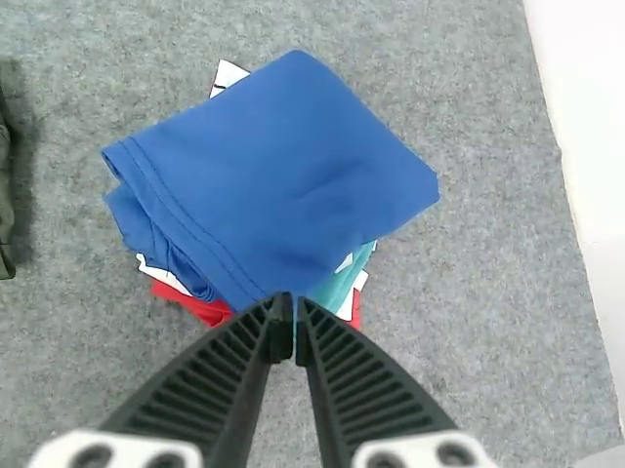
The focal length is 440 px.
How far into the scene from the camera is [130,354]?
0.29 metres

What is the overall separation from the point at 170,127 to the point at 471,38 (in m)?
0.33

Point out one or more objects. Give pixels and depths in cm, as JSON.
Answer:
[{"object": "blue shirt", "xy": [274, 185], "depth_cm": 26.8}]

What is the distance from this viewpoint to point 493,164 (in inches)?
16.91

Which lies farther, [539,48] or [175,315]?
[539,48]

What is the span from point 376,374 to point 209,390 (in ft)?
0.12

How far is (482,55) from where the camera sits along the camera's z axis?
44.7 centimetres

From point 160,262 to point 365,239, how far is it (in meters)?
0.12

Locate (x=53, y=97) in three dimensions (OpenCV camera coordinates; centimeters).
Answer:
(-18.4, -9.4, 30.2)

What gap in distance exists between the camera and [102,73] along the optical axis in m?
0.32

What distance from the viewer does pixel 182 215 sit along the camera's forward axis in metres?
0.25

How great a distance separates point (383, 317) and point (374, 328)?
12 mm

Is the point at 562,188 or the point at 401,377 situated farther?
the point at 562,188

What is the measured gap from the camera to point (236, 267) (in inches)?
9.38

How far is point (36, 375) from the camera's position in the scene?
0.27 m

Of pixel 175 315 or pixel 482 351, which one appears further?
pixel 482 351

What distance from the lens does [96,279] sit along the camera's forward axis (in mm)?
294

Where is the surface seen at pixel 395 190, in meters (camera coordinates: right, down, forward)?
(0.046, -0.028, 0.276)
